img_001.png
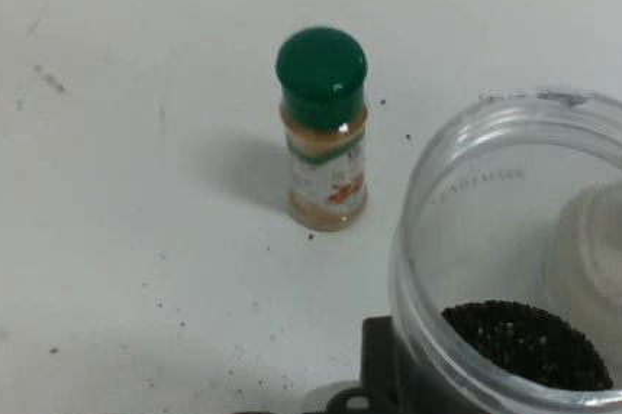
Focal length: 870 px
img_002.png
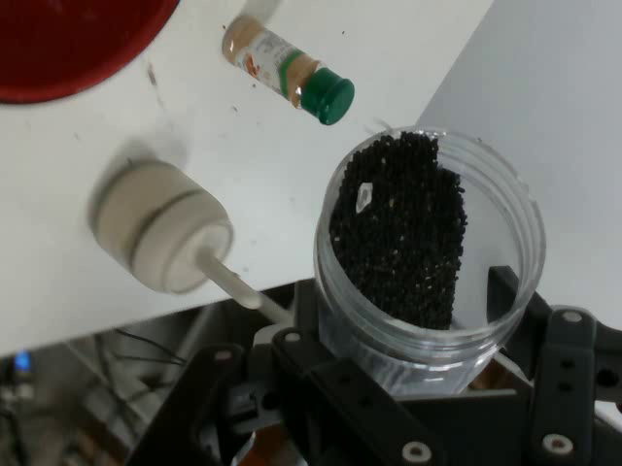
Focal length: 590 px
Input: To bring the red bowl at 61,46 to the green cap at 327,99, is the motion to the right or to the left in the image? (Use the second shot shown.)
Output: Right
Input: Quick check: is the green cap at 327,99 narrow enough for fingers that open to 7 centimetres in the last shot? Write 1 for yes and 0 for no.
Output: 1
